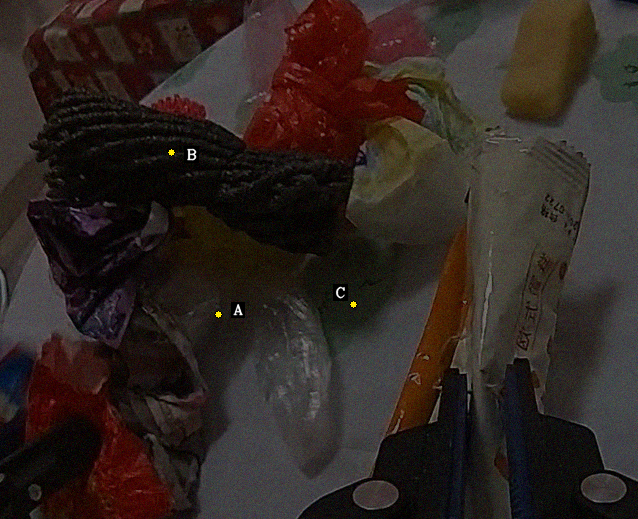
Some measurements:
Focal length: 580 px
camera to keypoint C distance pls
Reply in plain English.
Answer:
I'd estimate 21.9cm.
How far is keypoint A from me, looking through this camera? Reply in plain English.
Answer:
Estimated at 21.8cm.
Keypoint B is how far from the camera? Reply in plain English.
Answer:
19.7cm or so.
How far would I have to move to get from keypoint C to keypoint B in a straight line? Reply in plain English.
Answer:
About 8.7cm, straight-line.
